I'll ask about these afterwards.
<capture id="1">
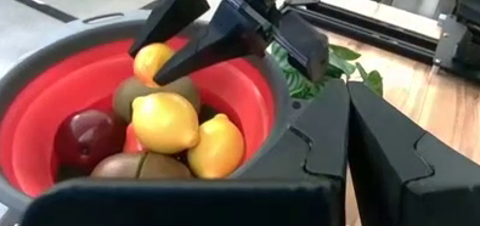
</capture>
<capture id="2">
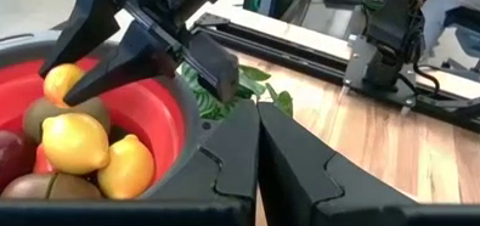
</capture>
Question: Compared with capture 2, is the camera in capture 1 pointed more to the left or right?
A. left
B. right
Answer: A.

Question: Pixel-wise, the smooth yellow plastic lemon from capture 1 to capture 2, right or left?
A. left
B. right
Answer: A.

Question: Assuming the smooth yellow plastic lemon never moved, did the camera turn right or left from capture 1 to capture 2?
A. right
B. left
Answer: A.

